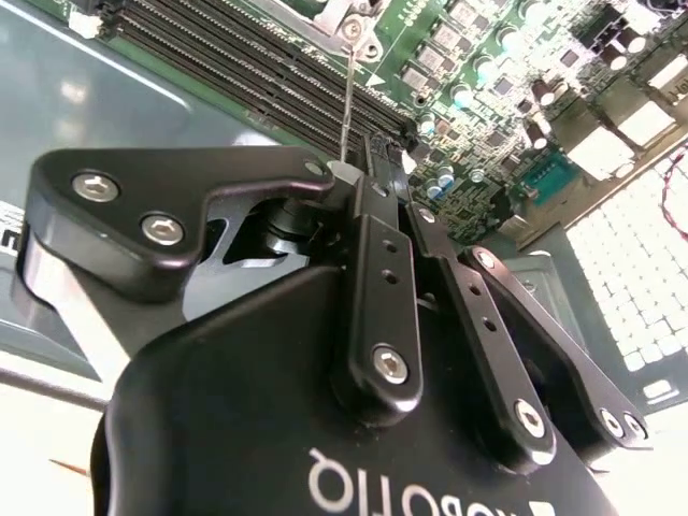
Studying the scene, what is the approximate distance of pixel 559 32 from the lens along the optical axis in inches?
6.99

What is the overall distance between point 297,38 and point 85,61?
0.095 meters

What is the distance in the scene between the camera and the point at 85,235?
69mm

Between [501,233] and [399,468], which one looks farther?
[501,233]

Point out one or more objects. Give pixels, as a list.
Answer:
- thin metal rod (347, 97)

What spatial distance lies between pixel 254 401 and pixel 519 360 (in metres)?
0.058

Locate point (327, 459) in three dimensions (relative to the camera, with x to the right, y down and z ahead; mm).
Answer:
(-2, 29, 60)

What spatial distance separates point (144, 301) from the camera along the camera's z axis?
7.6 centimetres

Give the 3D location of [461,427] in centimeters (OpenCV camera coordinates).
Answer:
(2.2, 3.1, 7.7)

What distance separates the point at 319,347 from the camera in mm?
76

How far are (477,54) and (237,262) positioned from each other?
147mm

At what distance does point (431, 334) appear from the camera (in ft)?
0.314

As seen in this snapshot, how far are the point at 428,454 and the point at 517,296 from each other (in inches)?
2.61

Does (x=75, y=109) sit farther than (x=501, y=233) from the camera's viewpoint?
No

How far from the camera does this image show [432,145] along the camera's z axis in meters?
0.218

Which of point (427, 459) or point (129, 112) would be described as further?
point (129, 112)

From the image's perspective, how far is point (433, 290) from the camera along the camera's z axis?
10.9cm

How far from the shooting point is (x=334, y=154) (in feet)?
0.733
